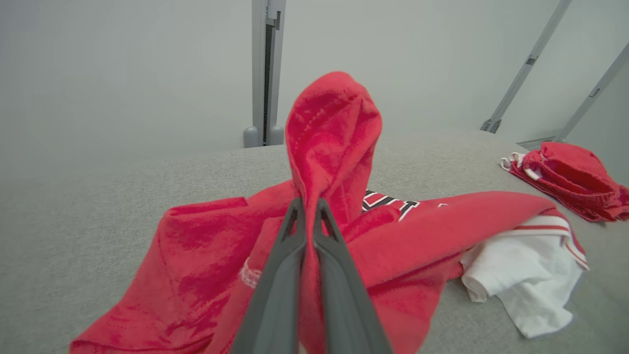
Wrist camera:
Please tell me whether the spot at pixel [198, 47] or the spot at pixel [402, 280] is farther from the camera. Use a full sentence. Given the spot at pixel [198, 47] and the spot at pixel [402, 280], the farther one from the lens is the spot at pixel [198, 47].
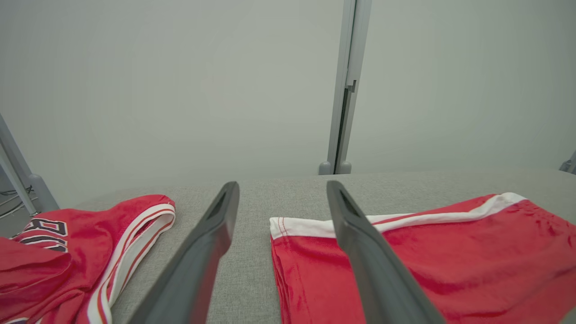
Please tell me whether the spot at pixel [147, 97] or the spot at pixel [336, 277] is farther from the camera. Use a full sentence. Given the spot at pixel [147, 97] and the spot at pixel [336, 277], the farther one from the lens is the spot at pixel [147, 97].
